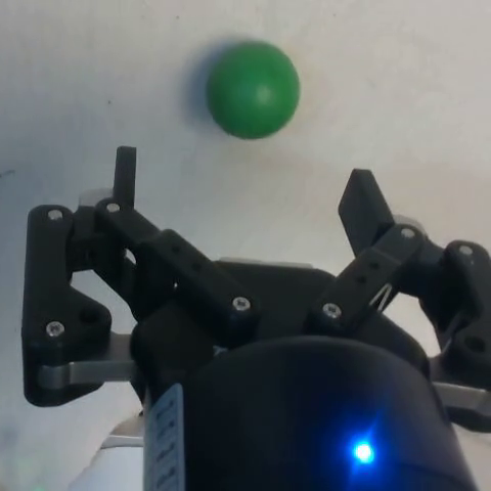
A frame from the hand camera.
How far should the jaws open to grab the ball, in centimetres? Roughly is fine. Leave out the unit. 4
